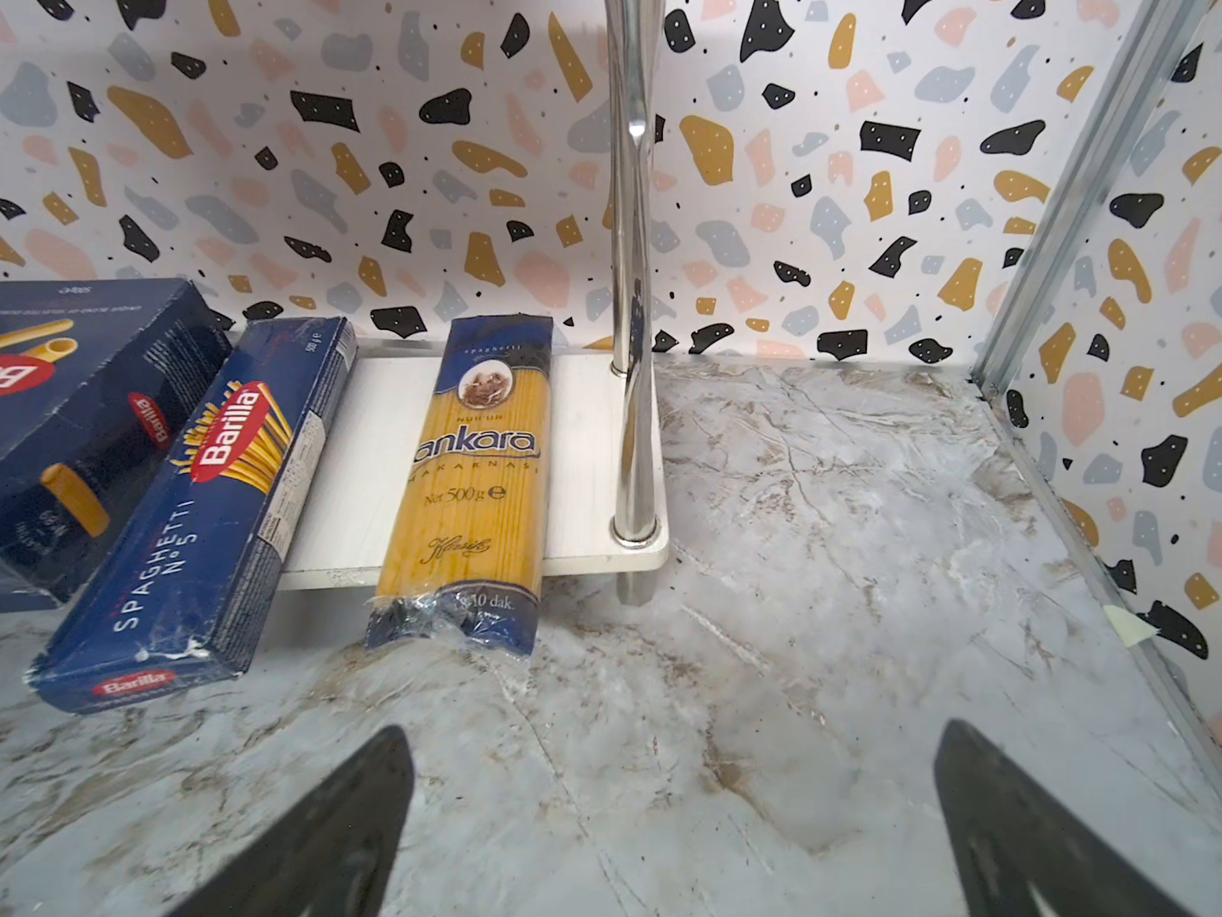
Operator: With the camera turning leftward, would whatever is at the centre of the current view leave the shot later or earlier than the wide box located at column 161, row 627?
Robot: earlier
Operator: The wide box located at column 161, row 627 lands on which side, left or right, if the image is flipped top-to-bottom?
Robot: left
